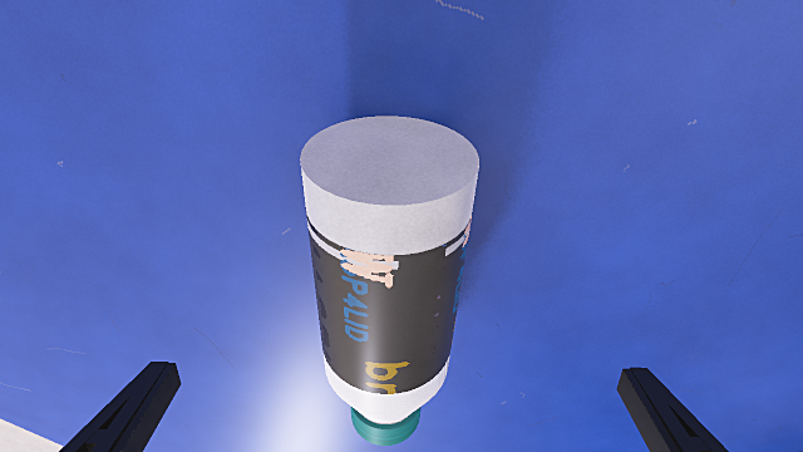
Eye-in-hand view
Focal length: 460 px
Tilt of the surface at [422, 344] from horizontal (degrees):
31
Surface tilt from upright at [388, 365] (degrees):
84
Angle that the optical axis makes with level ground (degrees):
52
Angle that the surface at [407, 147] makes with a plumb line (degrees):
0
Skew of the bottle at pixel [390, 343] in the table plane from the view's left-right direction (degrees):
88
